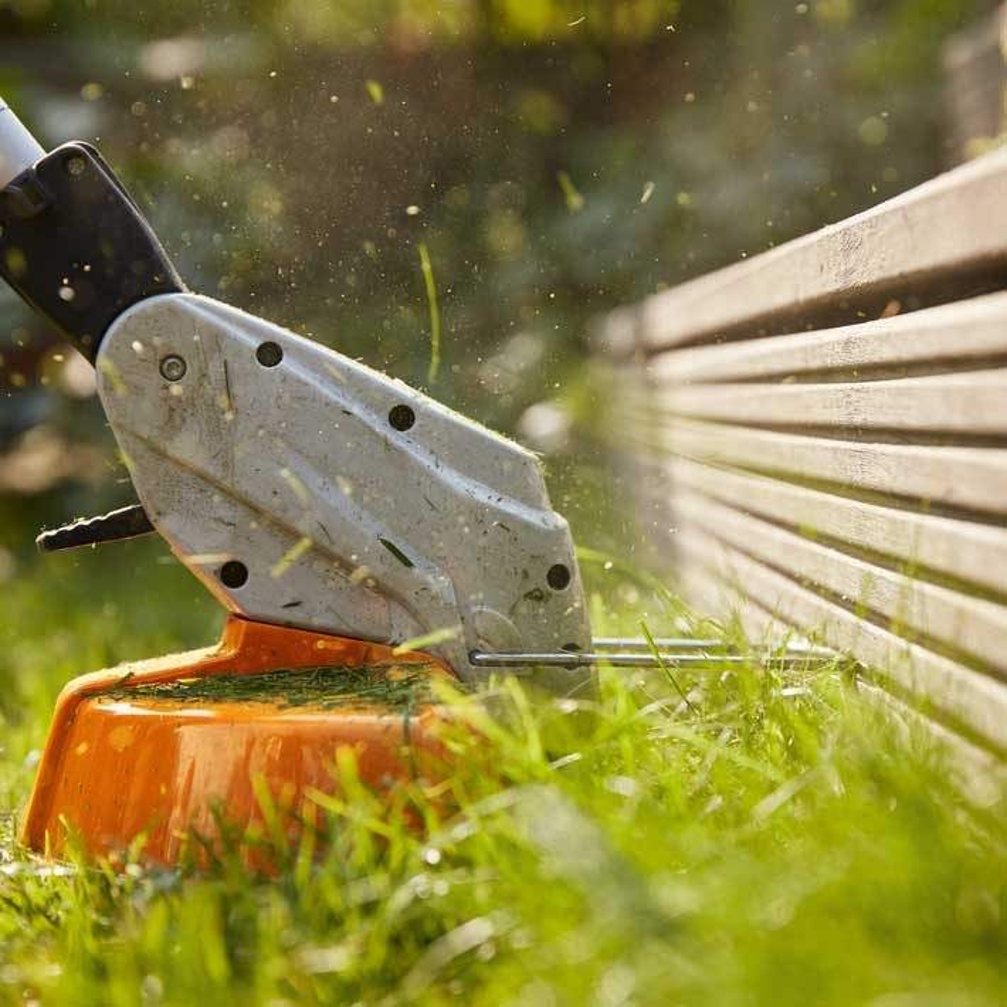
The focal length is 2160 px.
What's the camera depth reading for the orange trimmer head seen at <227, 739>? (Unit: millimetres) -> The orange trimmer head seen at <227, 739> has a depth from the camera of 683 mm.
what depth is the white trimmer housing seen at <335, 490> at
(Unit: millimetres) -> Looking through the camera, the white trimmer housing seen at <335, 490> is about 760 mm away.
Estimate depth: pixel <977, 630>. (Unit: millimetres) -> From the viewpoint of this photo, pixel <977, 630> is 651 mm away.
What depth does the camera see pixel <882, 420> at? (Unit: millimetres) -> From where the picture was taken, pixel <882, 420> is about 728 mm away.
